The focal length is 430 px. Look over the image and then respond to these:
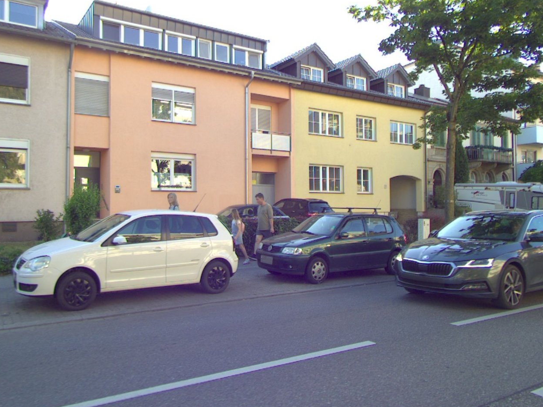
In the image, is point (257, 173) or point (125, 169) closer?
point (125, 169)

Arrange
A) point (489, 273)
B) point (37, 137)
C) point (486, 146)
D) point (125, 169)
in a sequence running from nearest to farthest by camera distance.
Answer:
point (489, 273) → point (37, 137) → point (125, 169) → point (486, 146)

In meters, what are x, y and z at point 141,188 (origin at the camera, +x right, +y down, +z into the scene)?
(-5.64, -0.61, 18.06)

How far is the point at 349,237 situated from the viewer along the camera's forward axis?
949 centimetres

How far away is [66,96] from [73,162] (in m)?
3.04

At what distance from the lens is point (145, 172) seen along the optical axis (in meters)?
18.2

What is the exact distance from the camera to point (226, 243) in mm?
7888

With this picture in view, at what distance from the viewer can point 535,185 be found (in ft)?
83.8

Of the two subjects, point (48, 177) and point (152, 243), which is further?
point (48, 177)

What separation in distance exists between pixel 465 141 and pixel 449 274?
26.9 m

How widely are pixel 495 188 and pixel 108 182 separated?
22.8 m

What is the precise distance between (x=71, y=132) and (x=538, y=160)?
3009 cm

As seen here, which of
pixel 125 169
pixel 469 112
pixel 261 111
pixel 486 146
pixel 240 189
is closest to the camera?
pixel 469 112

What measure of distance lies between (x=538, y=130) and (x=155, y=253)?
37.3 meters

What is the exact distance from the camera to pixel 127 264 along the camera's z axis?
6.66 m

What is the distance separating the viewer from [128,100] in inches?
696

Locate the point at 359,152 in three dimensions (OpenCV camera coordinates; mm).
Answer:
(5136, -2931, 25983)

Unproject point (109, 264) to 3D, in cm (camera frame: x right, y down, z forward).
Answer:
(-256, 93, 653)

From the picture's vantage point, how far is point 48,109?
626 inches

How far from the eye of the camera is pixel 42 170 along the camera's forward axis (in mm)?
15792

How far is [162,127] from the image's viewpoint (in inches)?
735

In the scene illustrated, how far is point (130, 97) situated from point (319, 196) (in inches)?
367

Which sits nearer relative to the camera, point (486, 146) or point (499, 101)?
point (499, 101)
